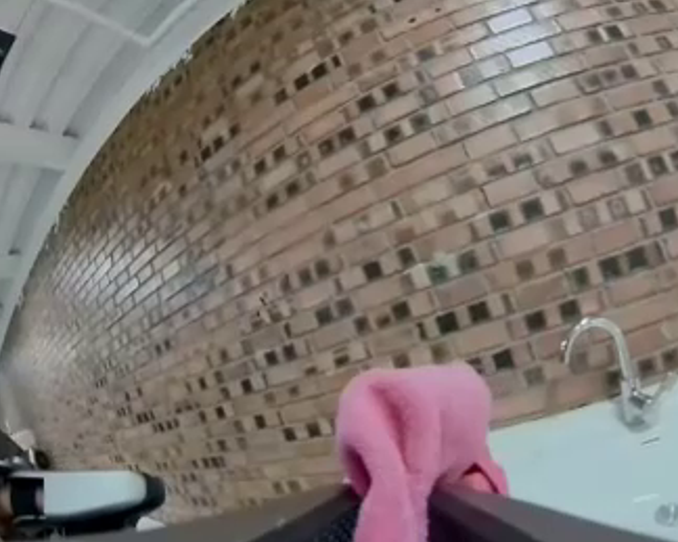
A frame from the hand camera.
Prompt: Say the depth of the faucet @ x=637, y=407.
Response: 15.9in.

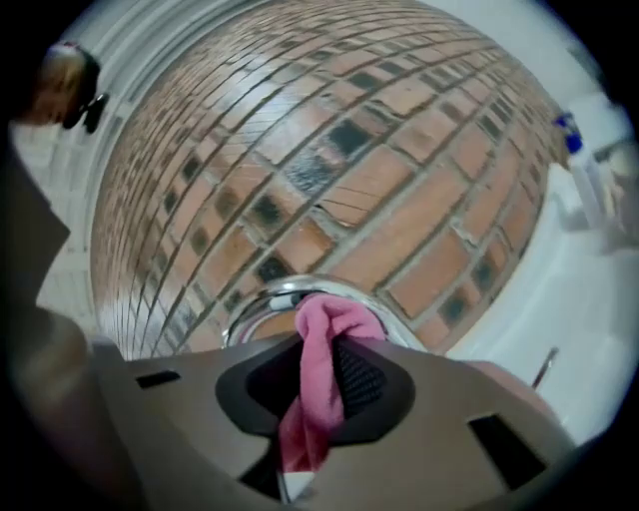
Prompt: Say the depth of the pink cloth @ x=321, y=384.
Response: 3.1in.

